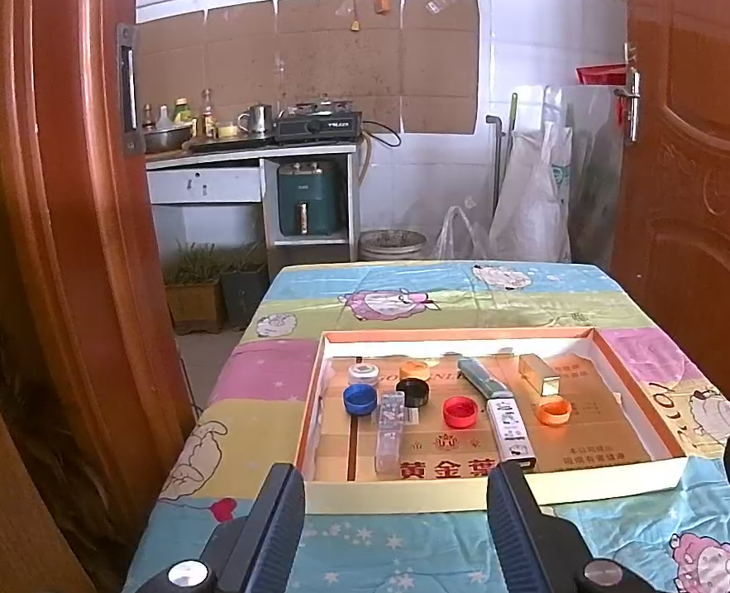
**Question:** What is the distance between the camera and pixel (505, 105)?
**Answer:** 2.14 meters

**Question:** how far between the cardboard tray seen at (443, 495) and pixel (105, 272)
**Answer:** 0.28 meters

**Question:** Compare the cardboard tray seen at (443, 495) with pixel (551, 206): which one is closer to the camera?
**Answer:** the cardboard tray seen at (443, 495)

**Question:** Looking at this photo, what's the depth of pixel (689, 564)?
**Answer:** 0.26 meters

**Question:** Does pixel (198, 227) or pixel (105, 272) sit farther from the camera?
**Answer:** pixel (198, 227)

**Question:** What's the straight distance from pixel (505, 105) over to pixel (608, 220)?
**Answer:** 0.82 meters

**Question:** quick check: pixel (669, 234) or pixel (608, 220) closer to cam?
**Answer:** pixel (669, 234)

**Question:** How far apart, point to point, are pixel (669, 234) and pixel (551, 206)?
**Answer:** 0.64 meters

